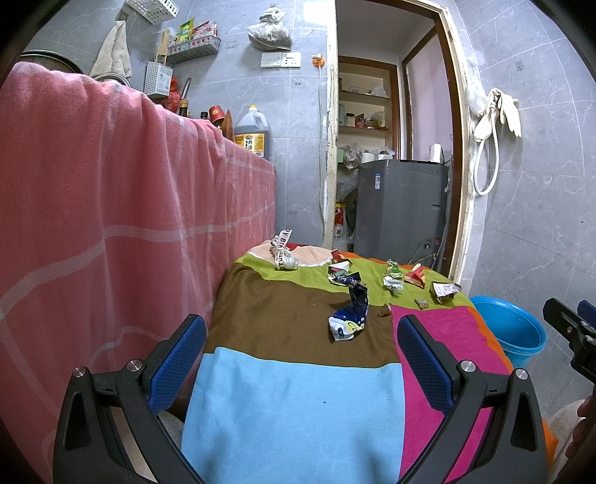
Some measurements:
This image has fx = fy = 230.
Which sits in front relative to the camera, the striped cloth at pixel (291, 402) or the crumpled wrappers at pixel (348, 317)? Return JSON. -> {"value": "striped cloth"}
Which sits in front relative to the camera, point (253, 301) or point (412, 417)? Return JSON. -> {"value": "point (412, 417)"}
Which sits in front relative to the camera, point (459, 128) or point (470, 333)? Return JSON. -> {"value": "point (470, 333)"}
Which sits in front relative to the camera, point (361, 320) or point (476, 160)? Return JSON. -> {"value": "point (361, 320)"}
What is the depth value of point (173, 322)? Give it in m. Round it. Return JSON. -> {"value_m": 0.18}
